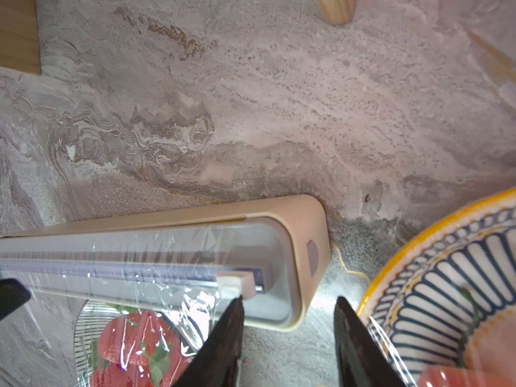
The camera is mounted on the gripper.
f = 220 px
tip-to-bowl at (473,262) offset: 9.4 cm right, 0.4 cm up, 2.3 cm forward
